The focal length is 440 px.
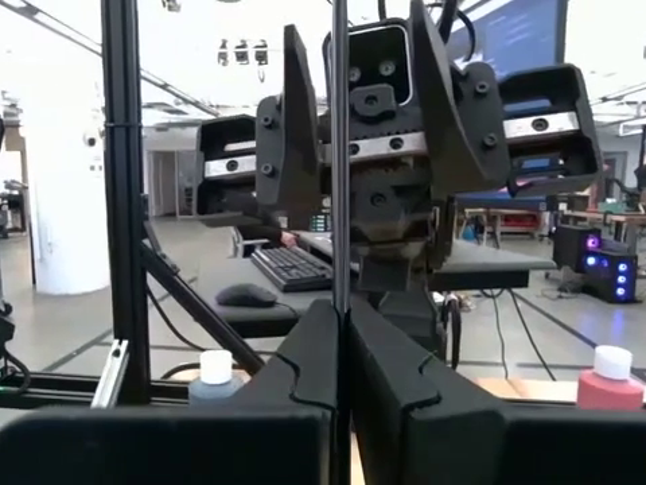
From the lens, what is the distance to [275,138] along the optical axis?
195 mm

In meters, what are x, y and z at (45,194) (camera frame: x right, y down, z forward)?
(-2.427, -0.417, 3.671)

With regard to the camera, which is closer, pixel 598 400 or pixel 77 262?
pixel 598 400

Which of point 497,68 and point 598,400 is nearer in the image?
point 598,400

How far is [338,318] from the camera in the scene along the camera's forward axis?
0.310ft

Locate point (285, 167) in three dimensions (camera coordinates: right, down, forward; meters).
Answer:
(-0.015, -0.030, 0.174)

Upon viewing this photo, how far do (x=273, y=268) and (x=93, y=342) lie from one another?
242.1cm

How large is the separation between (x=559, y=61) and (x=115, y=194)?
0.72m

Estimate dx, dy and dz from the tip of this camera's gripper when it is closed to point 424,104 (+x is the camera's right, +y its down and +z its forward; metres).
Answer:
(0.030, -0.066, 0.042)

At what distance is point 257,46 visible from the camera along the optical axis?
16.088 ft

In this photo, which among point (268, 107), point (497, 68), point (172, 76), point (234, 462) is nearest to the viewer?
point (234, 462)

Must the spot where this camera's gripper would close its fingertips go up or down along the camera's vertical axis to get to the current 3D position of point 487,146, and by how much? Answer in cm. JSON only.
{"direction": "up", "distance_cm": 5.7}

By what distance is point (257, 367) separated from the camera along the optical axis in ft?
1.80

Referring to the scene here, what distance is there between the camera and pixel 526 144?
195 mm

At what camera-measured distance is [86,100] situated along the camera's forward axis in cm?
369.7

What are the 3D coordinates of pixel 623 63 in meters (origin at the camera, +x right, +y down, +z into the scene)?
(3.108, -1.846, 4.689)

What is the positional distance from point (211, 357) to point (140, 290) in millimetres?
221

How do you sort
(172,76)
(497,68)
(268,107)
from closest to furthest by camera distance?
(268,107), (497,68), (172,76)

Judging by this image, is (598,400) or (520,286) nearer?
(598,400)

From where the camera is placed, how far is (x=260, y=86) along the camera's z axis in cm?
502.9

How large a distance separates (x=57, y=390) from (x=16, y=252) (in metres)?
5.50

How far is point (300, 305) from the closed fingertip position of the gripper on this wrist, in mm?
762

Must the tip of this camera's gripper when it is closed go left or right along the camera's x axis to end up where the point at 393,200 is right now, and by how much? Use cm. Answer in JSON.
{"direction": "right", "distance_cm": 2.8}

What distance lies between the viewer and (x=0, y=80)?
4.38 meters

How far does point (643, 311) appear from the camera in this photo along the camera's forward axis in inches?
163.33

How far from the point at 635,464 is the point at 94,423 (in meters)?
0.04
